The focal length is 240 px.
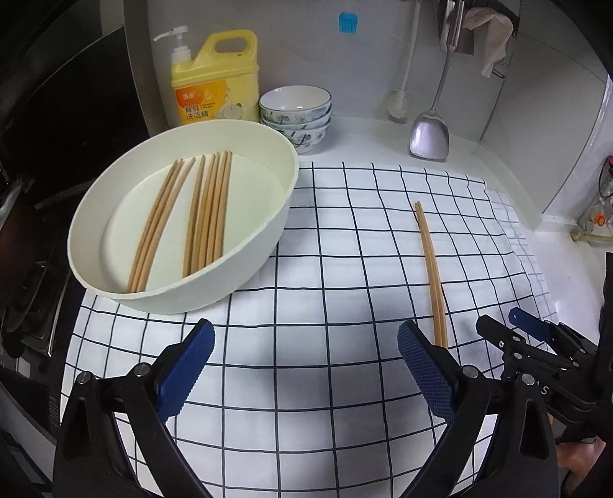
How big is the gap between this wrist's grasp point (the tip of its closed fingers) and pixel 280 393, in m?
0.094

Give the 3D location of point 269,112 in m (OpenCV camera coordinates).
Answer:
(-0.055, -0.213, 0.297)

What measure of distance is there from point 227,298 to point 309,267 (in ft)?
0.299

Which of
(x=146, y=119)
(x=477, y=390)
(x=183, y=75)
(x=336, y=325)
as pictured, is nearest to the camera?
(x=477, y=390)

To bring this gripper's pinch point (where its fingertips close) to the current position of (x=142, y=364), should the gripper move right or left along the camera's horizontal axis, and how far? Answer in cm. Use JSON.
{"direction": "left", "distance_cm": 6.1}

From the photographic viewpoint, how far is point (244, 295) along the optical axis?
8.91 inches

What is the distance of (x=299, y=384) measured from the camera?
180 mm

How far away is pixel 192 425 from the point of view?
0.484ft

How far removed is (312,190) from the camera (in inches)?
12.57

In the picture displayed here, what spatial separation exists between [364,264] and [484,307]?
0.169m

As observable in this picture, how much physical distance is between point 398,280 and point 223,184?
242 millimetres

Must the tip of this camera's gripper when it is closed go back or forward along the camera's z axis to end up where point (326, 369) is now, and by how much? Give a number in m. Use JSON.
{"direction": "forward", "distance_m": 0.058}

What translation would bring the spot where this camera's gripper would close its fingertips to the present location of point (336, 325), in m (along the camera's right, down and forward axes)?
(0.029, 0.030, 0.082)

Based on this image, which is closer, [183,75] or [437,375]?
[437,375]

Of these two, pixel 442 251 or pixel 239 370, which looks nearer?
pixel 239 370

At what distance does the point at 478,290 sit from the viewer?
0.788 ft

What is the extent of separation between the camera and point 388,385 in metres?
0.180

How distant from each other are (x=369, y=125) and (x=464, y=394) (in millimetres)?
488

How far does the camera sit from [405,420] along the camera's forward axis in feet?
0.525

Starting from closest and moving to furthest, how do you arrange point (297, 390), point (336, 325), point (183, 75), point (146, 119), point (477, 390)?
point (477, 390), point (297, 390), point (336, 325), point (183, 75), point (146, 119)

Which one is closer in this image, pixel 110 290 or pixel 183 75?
pixel 110 290

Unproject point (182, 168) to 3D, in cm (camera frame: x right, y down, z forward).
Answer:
(-19.2, -13.5, 30.8)

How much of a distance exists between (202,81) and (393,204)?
0.338m

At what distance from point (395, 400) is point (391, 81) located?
509mm

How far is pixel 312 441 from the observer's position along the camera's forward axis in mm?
150

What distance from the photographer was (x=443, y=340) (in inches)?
7.99

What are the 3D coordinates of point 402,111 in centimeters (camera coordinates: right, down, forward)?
(19.5, -29.4, 38.2)
